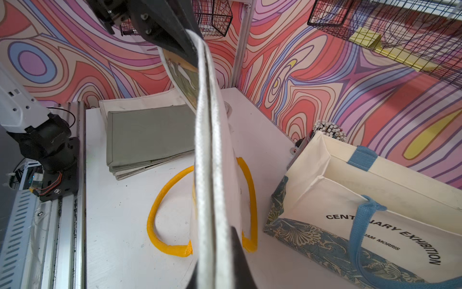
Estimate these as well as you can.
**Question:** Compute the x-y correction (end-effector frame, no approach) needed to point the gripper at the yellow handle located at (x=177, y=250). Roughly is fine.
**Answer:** 0.10 meters to the left; 0.26 meters down.

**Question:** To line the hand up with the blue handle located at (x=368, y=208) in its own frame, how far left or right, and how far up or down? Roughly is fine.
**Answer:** 0.20 meters to the right; 0.09 meters down.

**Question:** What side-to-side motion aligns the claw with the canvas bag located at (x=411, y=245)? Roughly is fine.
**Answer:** 0.32 meters to the right.

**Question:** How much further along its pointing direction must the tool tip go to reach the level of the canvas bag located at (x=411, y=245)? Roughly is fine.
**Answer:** About 0.11 meters.

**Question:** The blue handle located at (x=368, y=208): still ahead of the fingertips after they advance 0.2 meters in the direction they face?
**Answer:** Nope.

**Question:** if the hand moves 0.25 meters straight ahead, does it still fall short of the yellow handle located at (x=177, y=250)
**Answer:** Nope.

